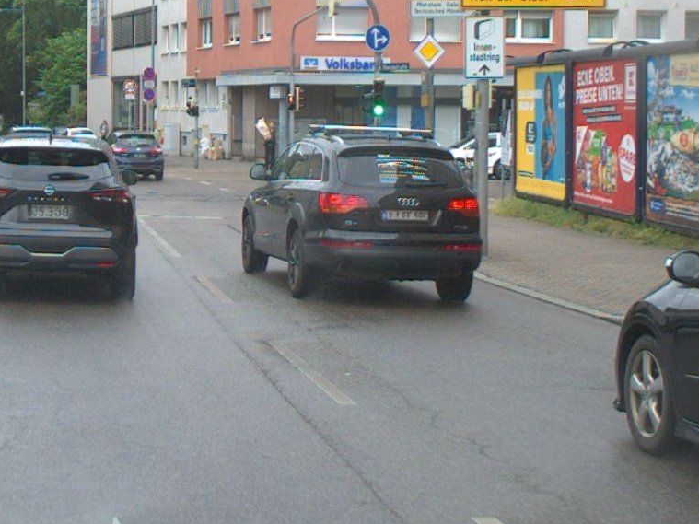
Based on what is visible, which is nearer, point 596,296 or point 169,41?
point 596,296

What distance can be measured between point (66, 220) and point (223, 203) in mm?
22699

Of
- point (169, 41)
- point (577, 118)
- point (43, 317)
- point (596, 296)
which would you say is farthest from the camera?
point (169, 41)

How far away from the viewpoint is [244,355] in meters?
11.5

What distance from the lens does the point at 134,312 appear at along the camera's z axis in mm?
14101

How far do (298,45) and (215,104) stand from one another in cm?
993

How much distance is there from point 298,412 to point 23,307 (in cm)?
570

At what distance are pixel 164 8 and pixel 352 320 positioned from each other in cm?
6439

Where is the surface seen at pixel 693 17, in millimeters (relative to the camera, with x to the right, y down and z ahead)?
(14242, -9753, 63602)

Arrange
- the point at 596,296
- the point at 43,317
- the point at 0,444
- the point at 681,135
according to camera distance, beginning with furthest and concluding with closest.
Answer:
1. the point at 681,135
2. the point at 596,296
3. the point at 43,317
4. the point at 0,444

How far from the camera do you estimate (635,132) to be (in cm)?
2591

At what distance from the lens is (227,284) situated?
17453 millimetres

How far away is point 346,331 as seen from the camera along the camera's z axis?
13355 millimetres

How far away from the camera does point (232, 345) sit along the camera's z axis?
465 inches

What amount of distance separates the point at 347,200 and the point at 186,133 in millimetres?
58919

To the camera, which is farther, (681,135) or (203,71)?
(203,71)

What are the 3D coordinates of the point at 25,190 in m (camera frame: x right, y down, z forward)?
(-3.05, -0.63, 13.79)

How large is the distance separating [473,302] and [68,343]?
18.4ft

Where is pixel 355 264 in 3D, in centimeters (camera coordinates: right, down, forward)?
(5, 2, 1555)

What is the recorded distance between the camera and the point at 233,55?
6521 cm

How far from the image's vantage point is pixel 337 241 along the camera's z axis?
15.1 m

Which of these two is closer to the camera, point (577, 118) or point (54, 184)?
point (54, 184)

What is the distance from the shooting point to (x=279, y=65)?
199 feet
